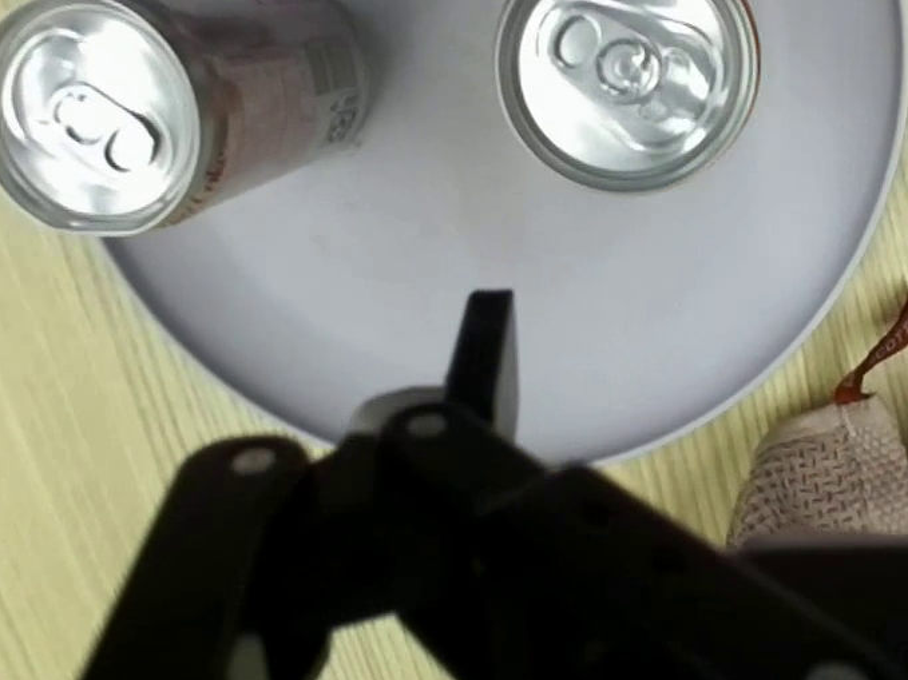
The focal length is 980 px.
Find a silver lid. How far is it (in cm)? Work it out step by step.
Location: (625, 28)
Edge pixels: (498, 59), (757, 59)
Apparent size = 757 − 498 = 259 px
True size ≈ 5.4 cm
Depth = focal length × true size ÷ apparent size = 980 × 5.4 ÷ 259 = 20.4 cm
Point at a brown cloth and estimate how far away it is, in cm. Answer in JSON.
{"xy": [839, 480], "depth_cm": 30.8}
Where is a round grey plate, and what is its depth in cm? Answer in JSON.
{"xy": [304, 286], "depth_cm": 32.8}
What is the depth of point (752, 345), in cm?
31.2
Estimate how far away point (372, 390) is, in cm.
33.3
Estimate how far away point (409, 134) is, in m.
0.314
